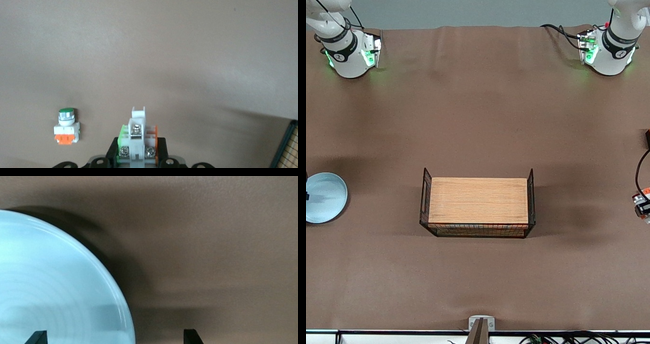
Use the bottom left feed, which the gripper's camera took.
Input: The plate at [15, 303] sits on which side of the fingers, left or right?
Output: left
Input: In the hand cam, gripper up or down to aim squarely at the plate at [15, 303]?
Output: up
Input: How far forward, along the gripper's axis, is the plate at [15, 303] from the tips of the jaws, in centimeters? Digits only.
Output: 1.9
